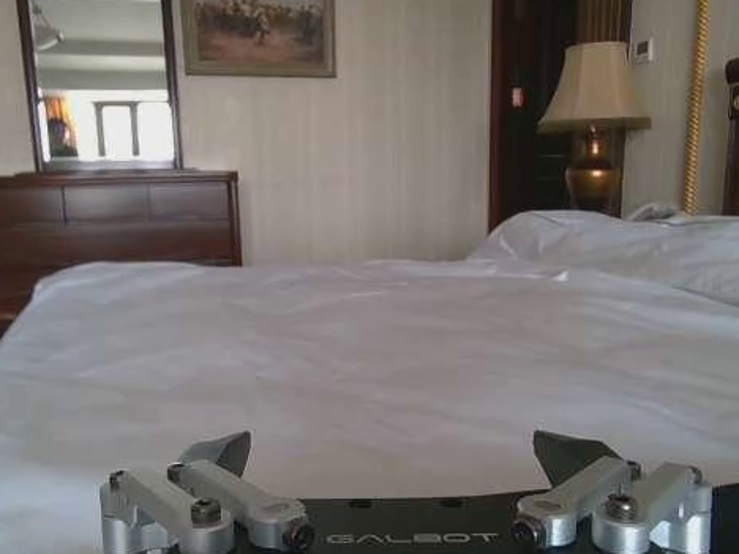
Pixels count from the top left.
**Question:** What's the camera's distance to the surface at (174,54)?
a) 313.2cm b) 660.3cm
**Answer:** a) 313.2cm

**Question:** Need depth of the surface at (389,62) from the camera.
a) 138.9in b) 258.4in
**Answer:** a) 138.9in

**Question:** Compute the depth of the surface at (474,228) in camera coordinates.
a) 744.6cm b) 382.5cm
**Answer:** b) 382.5cm

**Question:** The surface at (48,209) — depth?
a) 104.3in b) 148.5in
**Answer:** a) 104.3in

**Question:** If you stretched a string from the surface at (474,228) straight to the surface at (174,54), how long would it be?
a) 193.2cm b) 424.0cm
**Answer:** a) 193.2cm

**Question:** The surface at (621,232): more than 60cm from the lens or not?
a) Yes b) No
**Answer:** a) Yes

